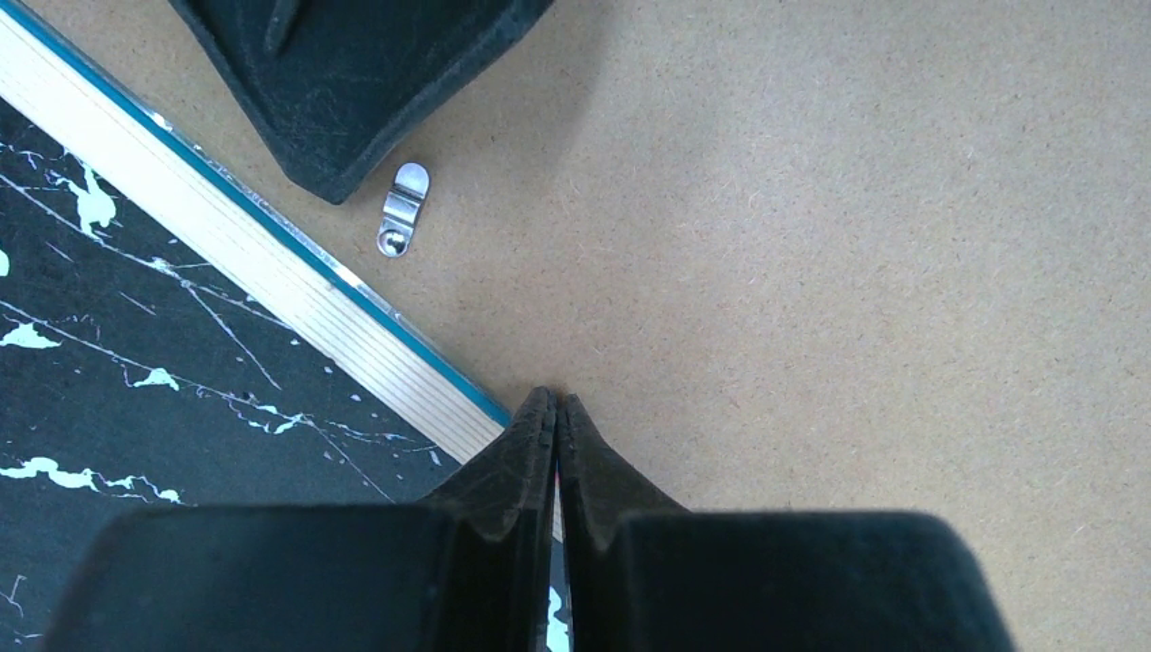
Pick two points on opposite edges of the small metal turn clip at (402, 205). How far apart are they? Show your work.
Real size ≈ 2.3 cm
Edge pixels: (386, 256), (417, 163)
Size in the image = sqrt((417 - 386)^2 + (256 - 163)^2) = 98 px
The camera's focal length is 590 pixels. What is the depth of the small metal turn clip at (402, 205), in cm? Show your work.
Depth = focal length * real size / size in the image = 590 * 2.3 / 98 = 13.8 cm
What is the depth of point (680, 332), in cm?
14.8
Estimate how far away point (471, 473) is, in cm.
9.2
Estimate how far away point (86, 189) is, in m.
0.14
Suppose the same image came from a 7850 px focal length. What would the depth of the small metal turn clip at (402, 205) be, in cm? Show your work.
Depth = focal length * real size / size in the image = 7850 * 2.3 / 98 = 184.2 cm
